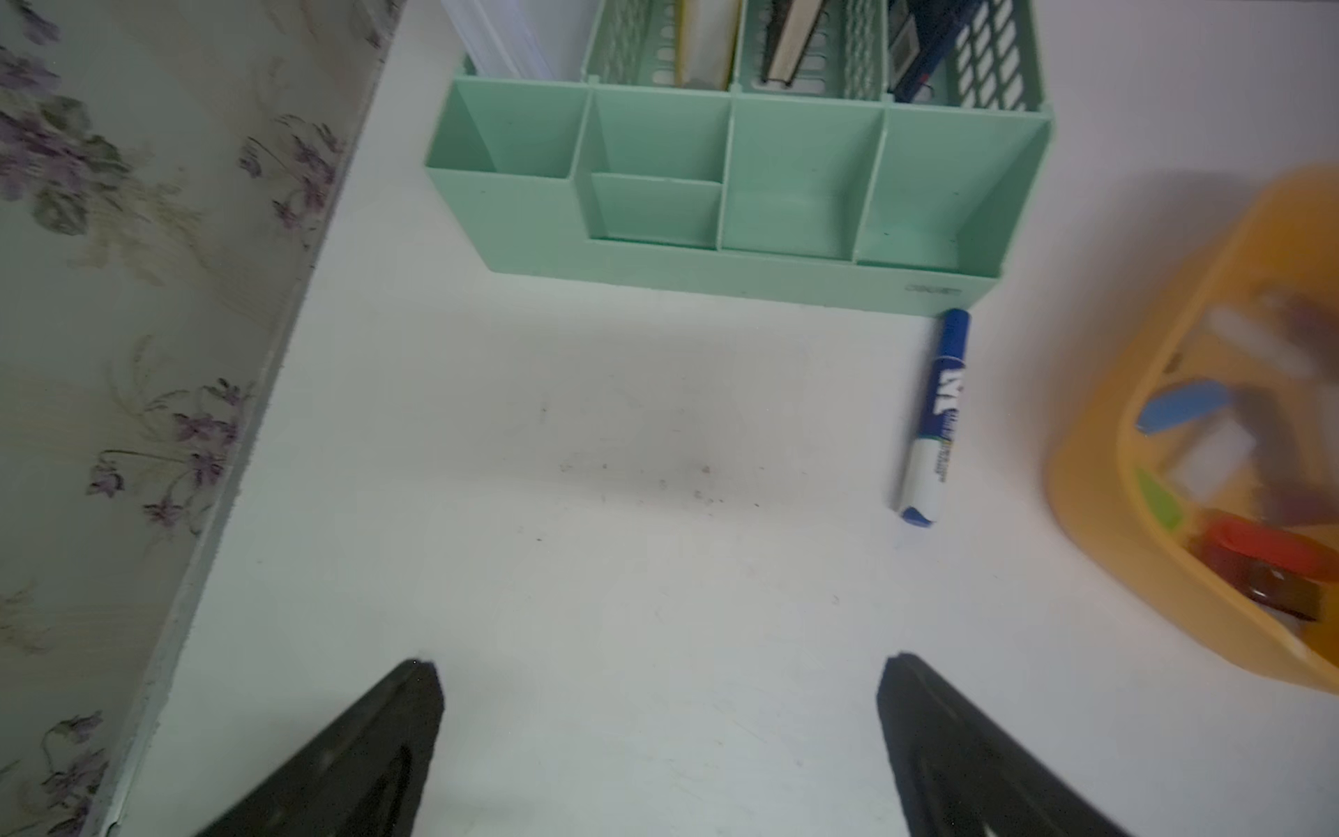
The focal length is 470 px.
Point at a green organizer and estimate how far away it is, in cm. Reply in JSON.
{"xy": [816, 193], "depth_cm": 29.9}
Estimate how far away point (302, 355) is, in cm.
32.1
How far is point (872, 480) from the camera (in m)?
0.272
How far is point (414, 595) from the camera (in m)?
0.270
